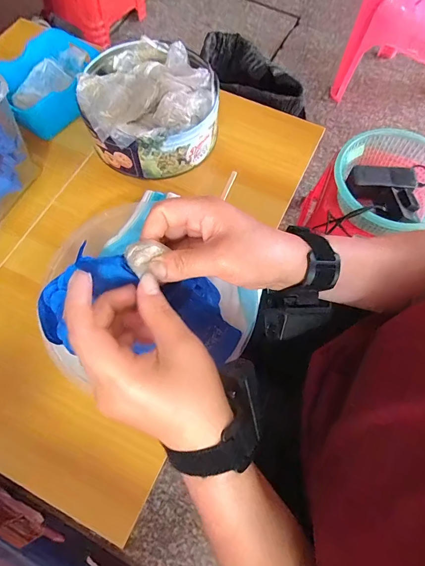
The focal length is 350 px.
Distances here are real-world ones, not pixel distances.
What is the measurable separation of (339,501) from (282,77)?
80.7 centimetres

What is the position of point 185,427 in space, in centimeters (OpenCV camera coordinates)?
(-1.8, 9.7, 23.3)

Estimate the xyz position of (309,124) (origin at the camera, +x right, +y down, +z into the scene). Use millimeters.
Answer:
(147, -241, 529)

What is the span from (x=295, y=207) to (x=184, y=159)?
0.64 m

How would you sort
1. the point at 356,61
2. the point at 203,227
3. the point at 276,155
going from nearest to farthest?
the point at 203,227
the point at 276,155
the point at 356,61

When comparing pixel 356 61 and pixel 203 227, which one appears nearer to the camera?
pixel 203 227

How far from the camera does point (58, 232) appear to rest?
0.45 meters

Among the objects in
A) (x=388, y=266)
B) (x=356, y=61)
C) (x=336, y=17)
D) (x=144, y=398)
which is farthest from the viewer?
(x=336, y=17)

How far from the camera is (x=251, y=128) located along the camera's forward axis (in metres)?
0.53

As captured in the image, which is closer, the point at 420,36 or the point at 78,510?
the point at 78,510

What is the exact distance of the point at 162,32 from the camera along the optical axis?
1.24m

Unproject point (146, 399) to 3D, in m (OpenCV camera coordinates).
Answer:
(-0.042, 0.074, 0.220)

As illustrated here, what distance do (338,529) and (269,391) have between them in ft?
0.57

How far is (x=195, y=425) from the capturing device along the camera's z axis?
0.23 meters

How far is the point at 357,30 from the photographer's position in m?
1.01

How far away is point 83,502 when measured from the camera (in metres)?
0.34

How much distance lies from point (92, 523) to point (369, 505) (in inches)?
10.12

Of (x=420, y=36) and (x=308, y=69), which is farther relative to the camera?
(x=308, y=69)

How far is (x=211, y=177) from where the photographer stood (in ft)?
1.64

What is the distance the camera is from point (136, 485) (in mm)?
360

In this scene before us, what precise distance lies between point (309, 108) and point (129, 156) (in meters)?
0.94

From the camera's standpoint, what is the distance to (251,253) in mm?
268

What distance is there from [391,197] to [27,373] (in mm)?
681
